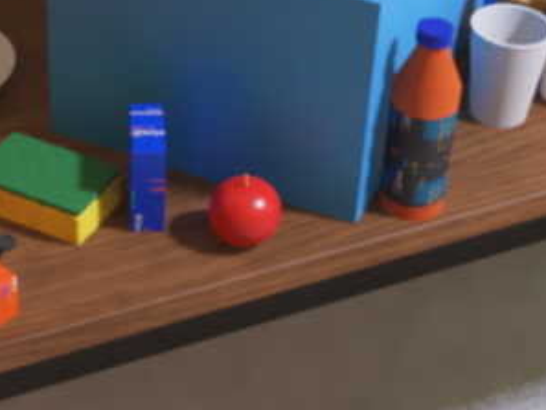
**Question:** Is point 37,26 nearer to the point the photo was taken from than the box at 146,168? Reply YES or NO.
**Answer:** NO

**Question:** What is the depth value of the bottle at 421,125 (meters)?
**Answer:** Looks like 1.24 m.

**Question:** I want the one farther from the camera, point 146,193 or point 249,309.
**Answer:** My answer is point 249,309.

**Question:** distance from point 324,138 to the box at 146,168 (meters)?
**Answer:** Approximately 0.15 m.

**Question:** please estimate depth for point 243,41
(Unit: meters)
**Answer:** Around 1.23 m.

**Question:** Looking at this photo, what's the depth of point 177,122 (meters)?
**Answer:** 1.30 m from the camera.

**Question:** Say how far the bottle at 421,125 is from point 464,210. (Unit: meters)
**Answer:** Close to 0.11 m.

